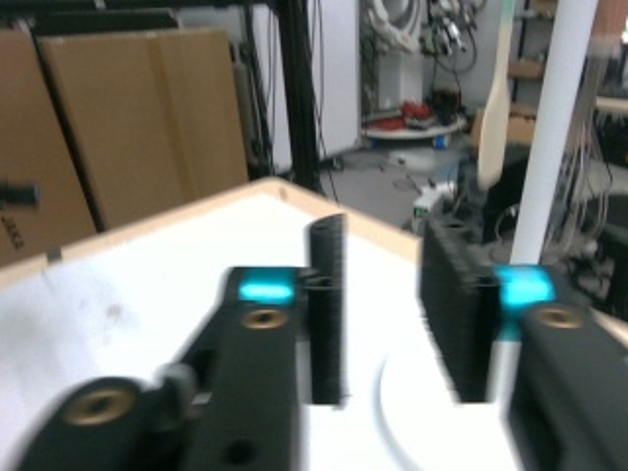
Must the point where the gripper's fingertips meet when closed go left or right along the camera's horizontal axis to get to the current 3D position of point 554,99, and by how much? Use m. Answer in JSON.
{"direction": "right", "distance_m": 0.124}

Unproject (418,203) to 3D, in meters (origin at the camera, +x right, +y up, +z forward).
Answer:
(0.481, 0.147, 1.917)

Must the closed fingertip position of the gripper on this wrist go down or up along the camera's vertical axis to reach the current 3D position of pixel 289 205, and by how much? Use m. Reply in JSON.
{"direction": "up", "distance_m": 0.062}

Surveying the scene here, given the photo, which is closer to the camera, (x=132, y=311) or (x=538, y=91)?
(x=132, y=311)

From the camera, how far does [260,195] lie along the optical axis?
0.84m

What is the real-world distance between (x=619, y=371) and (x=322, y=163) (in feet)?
8.81

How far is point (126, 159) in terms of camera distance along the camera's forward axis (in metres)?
1.93

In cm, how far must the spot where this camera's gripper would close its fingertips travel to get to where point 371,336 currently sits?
37.6

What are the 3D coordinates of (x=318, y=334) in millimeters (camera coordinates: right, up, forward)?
(1, -19, 83)

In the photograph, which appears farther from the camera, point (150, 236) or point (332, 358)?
point (150, 236)

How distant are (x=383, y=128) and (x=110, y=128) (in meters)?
1.82

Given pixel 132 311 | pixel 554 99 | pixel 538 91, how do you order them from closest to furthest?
1. pixel 554 99
2. pixel 132 311
3. pixel 538 91

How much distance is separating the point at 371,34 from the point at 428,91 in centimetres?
88.4

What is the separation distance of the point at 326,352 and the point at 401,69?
3.26 meters

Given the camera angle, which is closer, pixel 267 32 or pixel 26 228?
pixel 267 32

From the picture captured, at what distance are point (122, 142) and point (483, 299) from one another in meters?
2.05

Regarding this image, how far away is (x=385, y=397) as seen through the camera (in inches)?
15.04

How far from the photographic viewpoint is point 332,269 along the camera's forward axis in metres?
0.09

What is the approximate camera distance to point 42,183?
1825 mm

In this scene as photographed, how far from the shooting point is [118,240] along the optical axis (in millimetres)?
753

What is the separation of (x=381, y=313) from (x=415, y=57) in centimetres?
296.1

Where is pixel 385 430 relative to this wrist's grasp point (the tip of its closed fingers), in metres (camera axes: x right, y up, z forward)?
(0.047, -0.163, 0.253)

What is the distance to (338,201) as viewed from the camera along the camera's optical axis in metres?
2.36

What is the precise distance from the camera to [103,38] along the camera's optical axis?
1.72 metres

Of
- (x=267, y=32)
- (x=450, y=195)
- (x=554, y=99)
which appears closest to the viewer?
(x=554, y=99)

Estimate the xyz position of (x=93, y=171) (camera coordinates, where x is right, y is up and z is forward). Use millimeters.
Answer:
(-932, 271, 1860)

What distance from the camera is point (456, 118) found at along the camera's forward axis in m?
3.15
